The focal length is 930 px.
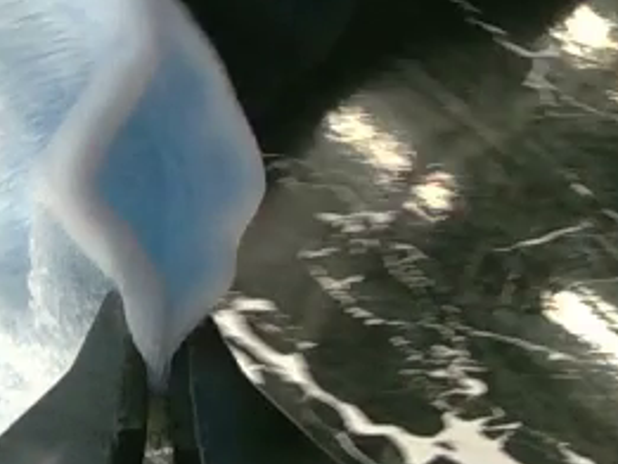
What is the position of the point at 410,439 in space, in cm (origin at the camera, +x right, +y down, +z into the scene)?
(2.1, 4.4, 20.6)

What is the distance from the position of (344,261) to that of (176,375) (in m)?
0.066

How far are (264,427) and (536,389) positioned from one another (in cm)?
9.9

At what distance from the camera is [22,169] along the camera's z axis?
161mm

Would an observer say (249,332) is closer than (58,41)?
No

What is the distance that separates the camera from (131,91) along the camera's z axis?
0.463 feet

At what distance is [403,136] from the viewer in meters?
0.142

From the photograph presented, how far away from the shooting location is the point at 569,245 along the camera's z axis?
14.8cm

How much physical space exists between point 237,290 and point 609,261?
2.72 inches

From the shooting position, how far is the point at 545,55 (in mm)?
125

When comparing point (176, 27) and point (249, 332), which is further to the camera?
point (249, 332)

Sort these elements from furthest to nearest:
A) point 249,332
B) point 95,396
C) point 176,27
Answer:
point 249,332
point 176,27
point 95,396

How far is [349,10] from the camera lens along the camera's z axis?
0.128m

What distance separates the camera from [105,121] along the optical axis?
0.144 meters

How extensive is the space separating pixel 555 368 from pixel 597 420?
1.6 centimetres

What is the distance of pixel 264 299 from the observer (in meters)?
0.184

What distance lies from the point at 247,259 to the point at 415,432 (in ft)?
0.187

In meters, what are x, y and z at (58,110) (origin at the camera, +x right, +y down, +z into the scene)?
(-0.041, -0.020, 0.148)

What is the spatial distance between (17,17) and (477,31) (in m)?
0.069

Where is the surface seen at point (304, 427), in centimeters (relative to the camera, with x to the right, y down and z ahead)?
(-0.2, 4.4, 21.6)

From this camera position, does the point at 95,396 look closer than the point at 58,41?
Yes

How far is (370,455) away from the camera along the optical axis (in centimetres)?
21.6

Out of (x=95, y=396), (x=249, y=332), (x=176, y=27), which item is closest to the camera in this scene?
(x=95, y=396)
